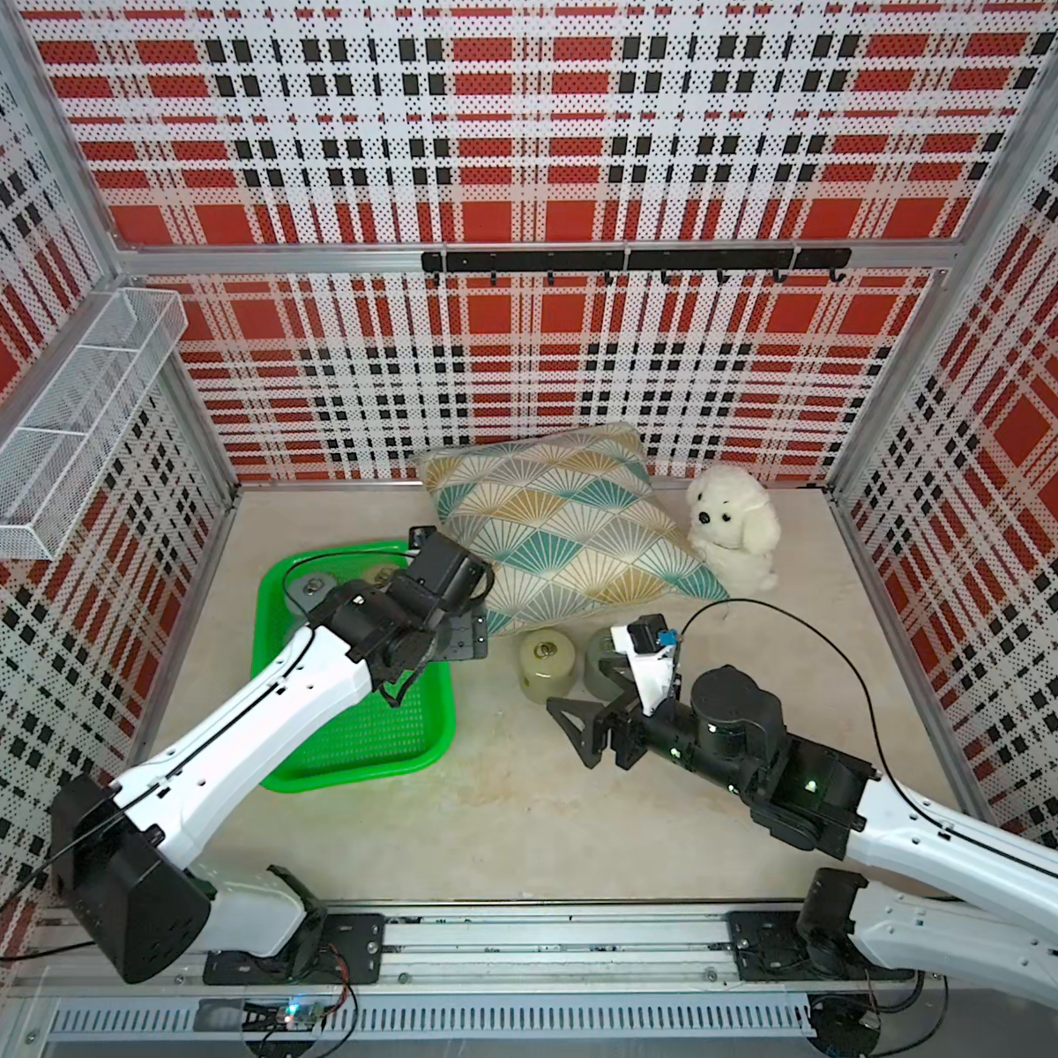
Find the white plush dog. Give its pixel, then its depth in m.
(733, 524), 0.938 m
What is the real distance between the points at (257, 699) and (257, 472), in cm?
90.5
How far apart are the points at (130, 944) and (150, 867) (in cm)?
5.8
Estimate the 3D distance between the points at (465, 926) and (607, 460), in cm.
69.5
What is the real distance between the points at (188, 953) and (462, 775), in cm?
46.7
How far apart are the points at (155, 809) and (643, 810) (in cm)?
62.5
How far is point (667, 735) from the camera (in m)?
0.621
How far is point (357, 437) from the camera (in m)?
1.219
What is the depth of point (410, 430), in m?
1.212
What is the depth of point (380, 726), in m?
0.930
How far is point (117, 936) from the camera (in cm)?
39.9
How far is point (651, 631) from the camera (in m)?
0.607
